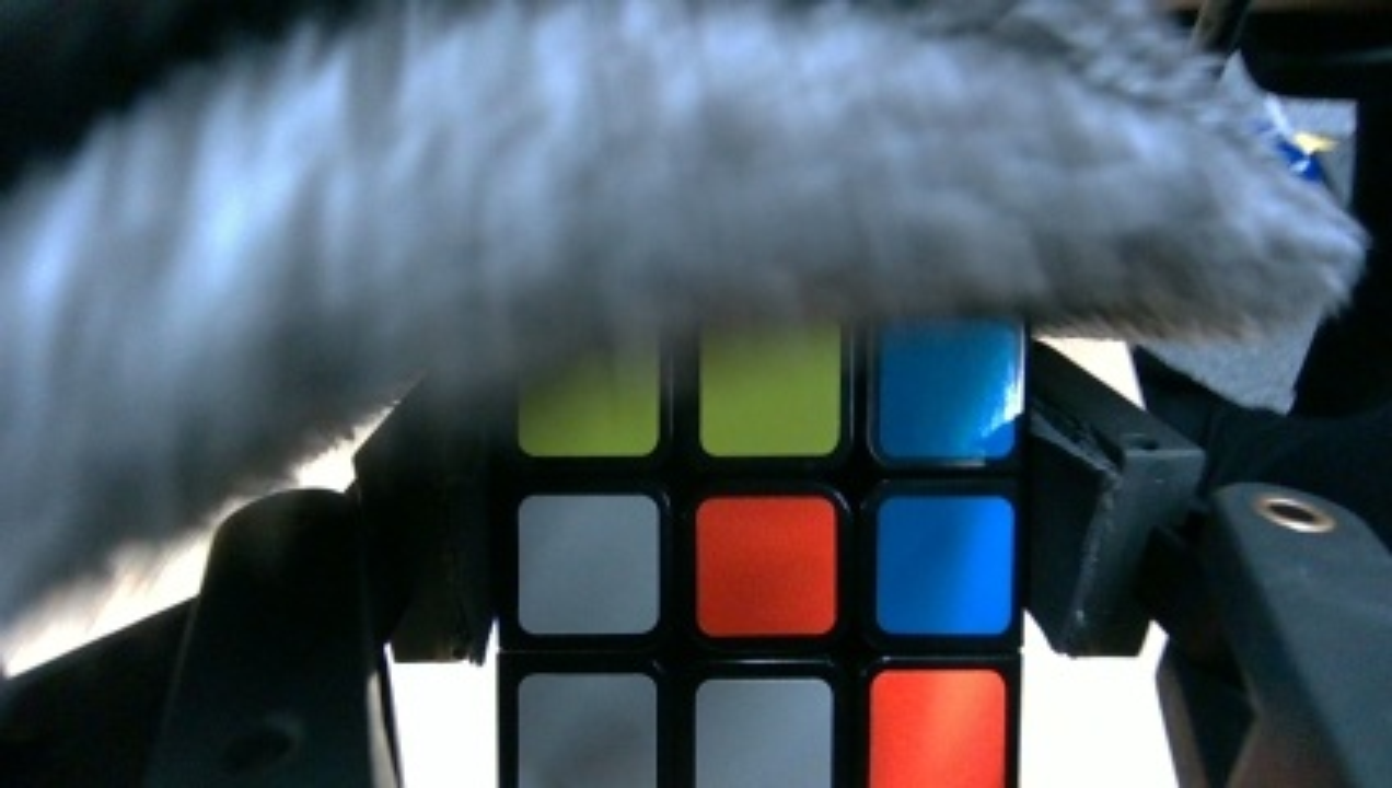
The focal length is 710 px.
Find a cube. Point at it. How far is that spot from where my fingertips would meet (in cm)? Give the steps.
Where the fingertips would meet: at (760, 434), depth ≈ 11.2 cm
Cube: at (763, 569), depth ≈ 7.7 cm
Ahead = object depth - fingertip depth = 7.7 - 11.2 = -3.5 cm
Right of the fingertips ≈ -0.3 cm
Down from the fingertips ≈ 1.2 cm
Distance = sqrt(ahead^2 + right^2 + down^2) = sqrt((-3.5)^2 + (-0.3)^2 + 1.2^2) = 3.7 cm
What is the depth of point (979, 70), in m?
0.070
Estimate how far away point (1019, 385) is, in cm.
7.8
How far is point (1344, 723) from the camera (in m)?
0.047
